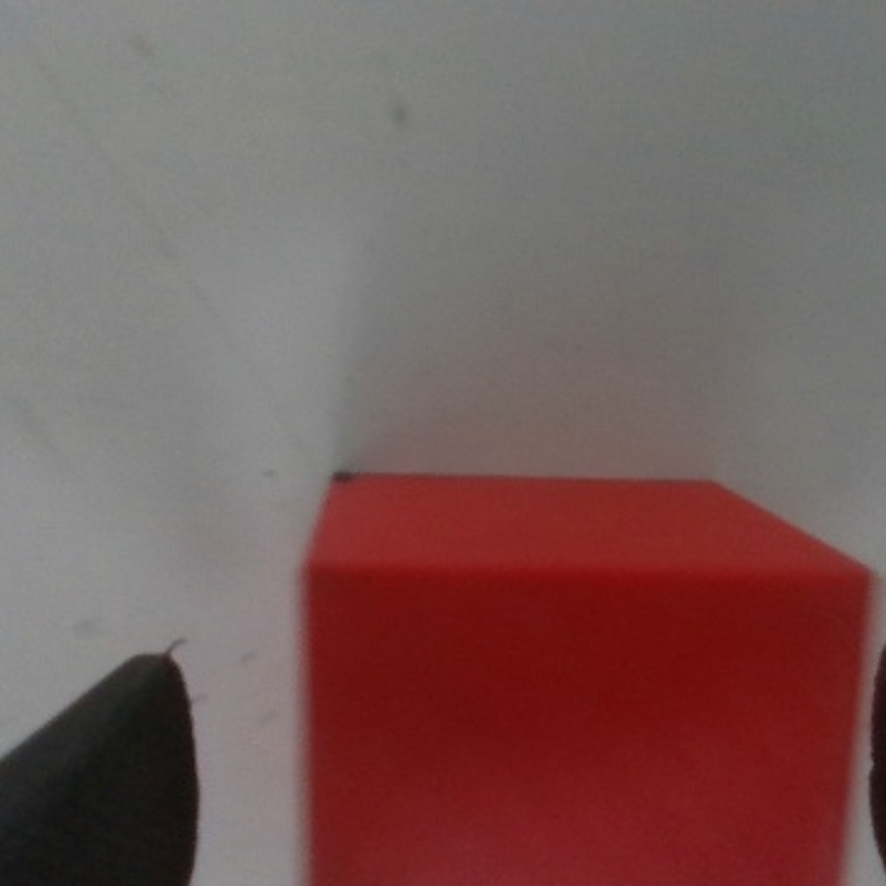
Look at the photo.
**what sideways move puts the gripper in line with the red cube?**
Right: 0.4 centimetres

